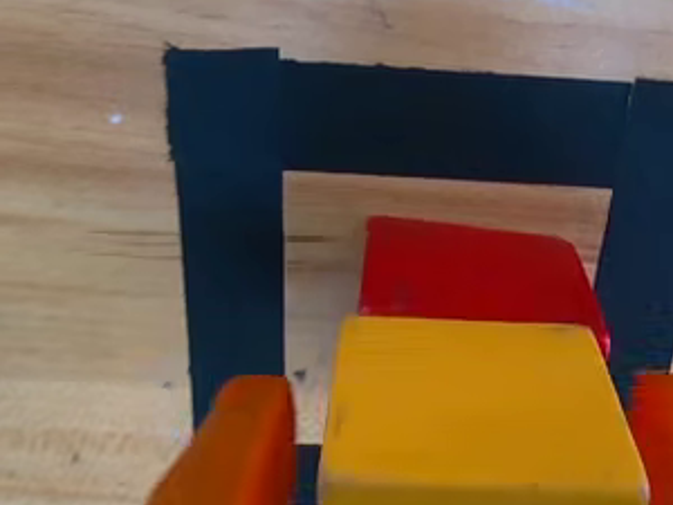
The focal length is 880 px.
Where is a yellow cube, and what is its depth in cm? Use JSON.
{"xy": [483, 474], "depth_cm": 10.1}
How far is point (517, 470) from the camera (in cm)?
10.2
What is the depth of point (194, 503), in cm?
10.9
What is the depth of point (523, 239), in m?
0.17
